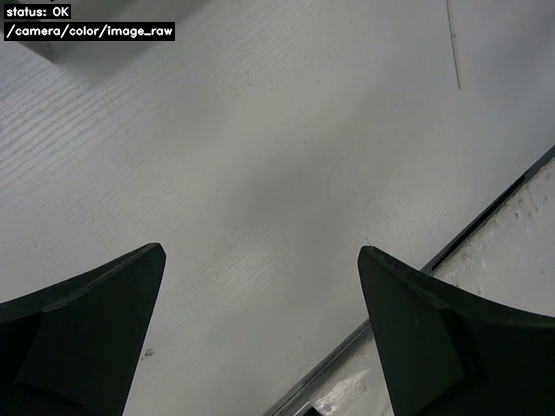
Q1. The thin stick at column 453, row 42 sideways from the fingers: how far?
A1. 17.7 cm to the right

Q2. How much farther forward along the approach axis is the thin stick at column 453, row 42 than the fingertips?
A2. Approximately 25.1 cm

